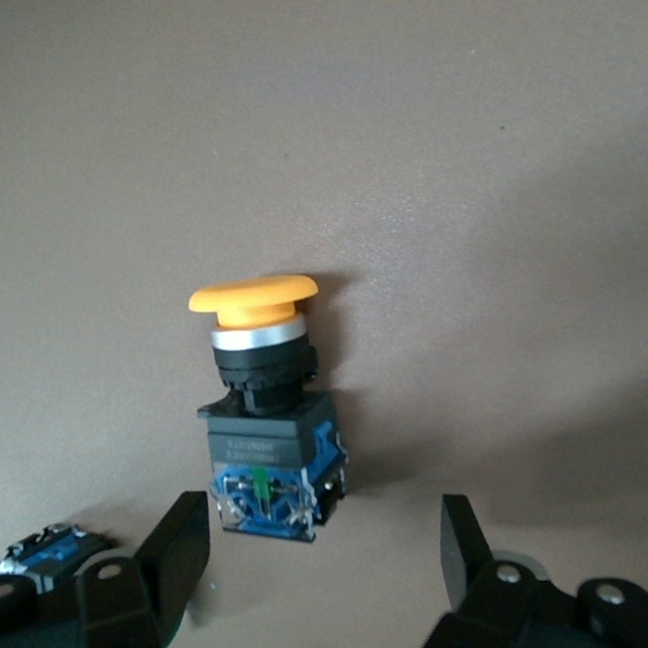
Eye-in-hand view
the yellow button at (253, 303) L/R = left
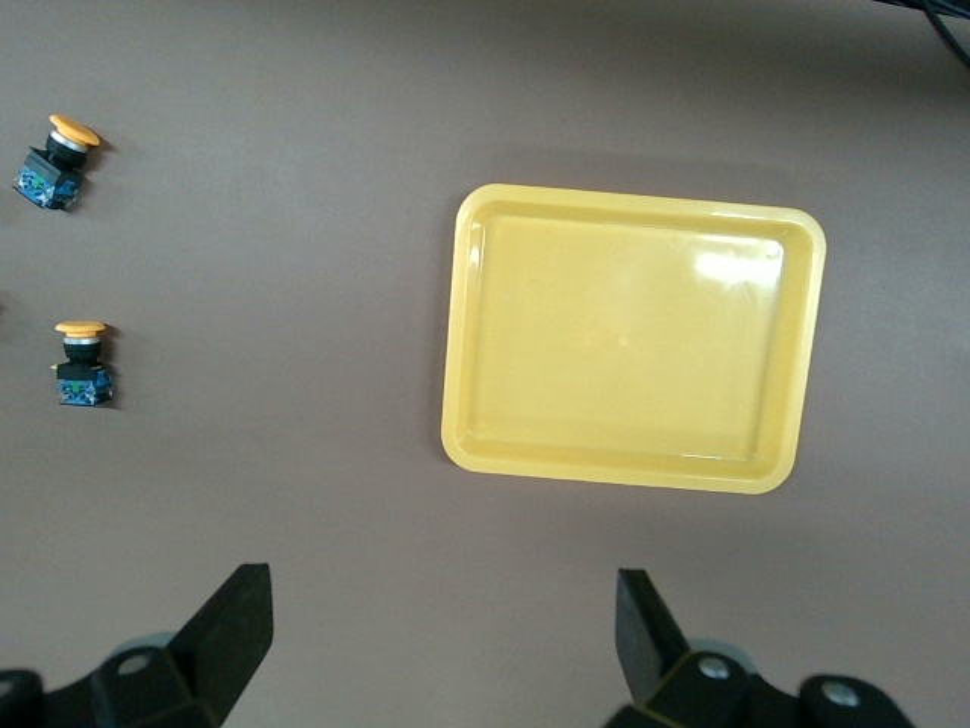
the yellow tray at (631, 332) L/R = right
